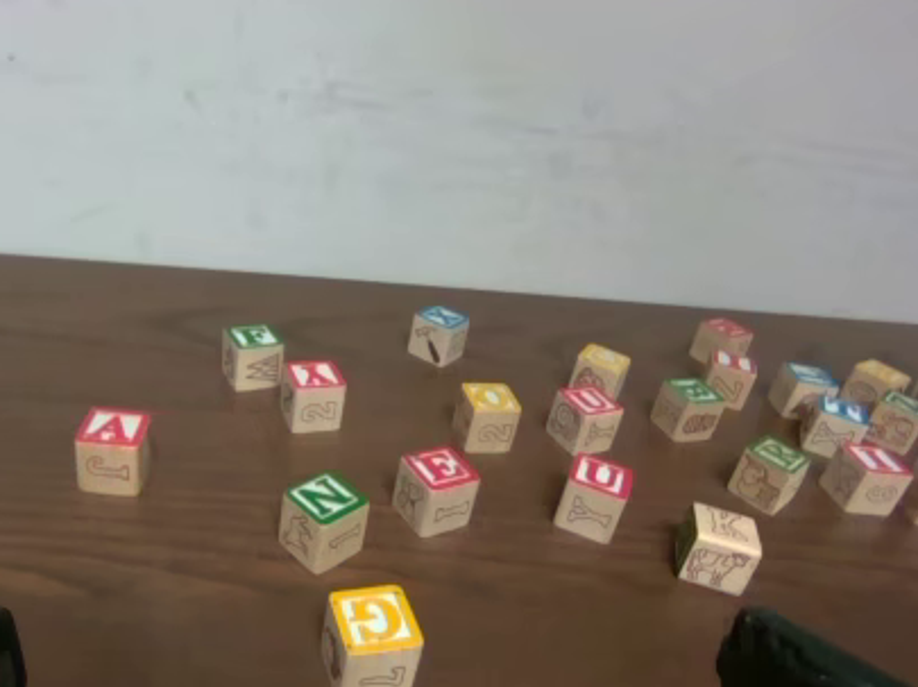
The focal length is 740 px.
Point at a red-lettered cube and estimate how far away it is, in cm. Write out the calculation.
Location: (112, 443)
Edges: (112, 409), (112, 493)
Apparent span = 493 - 409 = 84 px
Real span ≈ 4.1 cm
Distance = focal length * real span / apparent span = 740 * 4.1 / 84 = 36.1 cm
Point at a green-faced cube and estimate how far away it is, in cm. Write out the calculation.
Location: (323, 509)
Edges: (291, 488), (355, 552)
Apparent span = sqrt((355 - 291)^2 + (552 - 488)^2) = 91 px
Real span ≈ 4.3 cm
Distance = focal length * real span / apparent span = 740 * 4.3 / 91 = 35.0 cm
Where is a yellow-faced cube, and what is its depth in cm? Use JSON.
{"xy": [372, 640], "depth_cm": 26.9}
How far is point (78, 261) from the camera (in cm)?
58.7
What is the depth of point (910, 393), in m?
0.593
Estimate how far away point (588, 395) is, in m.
0.443
